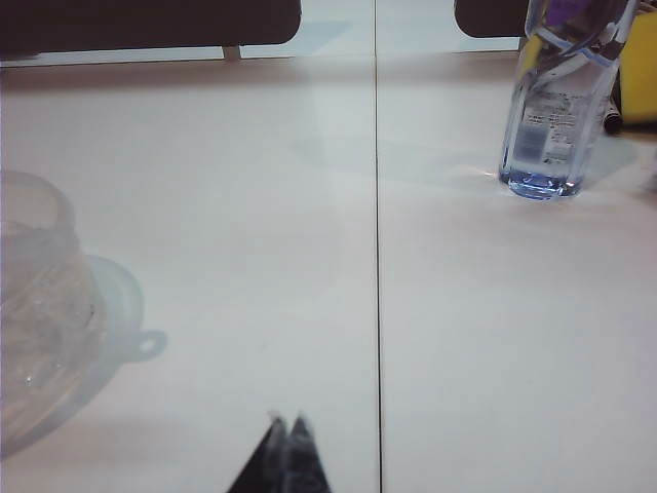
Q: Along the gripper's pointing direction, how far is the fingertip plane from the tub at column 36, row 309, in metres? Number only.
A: 0.107
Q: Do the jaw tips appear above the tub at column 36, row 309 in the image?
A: No
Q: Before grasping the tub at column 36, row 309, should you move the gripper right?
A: No
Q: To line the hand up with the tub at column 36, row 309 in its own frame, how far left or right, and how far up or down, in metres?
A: left: 0.134; down: 0.060
